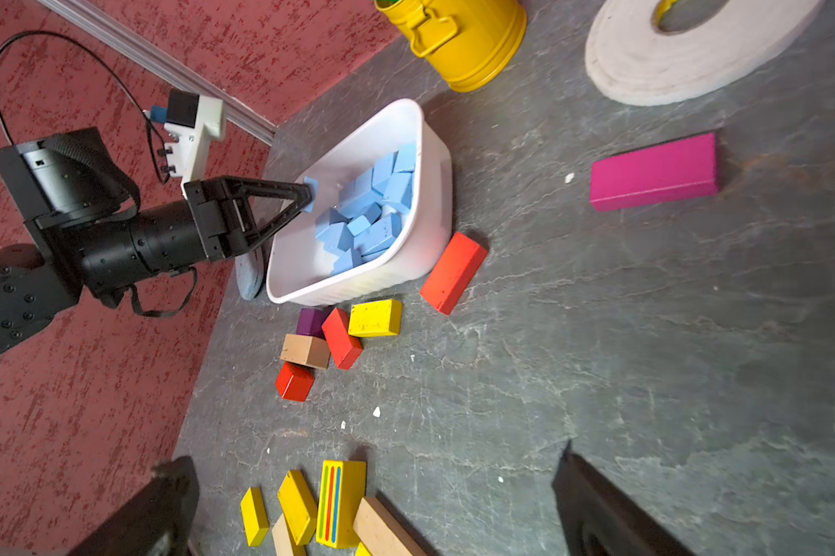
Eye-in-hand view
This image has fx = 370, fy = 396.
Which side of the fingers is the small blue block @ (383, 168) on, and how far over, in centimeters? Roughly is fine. right 1 cm
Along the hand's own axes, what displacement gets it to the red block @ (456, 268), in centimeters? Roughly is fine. right 7 cm / down 4 cm / forward 21 cm
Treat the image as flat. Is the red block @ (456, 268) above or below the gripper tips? above
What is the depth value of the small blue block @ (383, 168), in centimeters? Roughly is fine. 40 cm
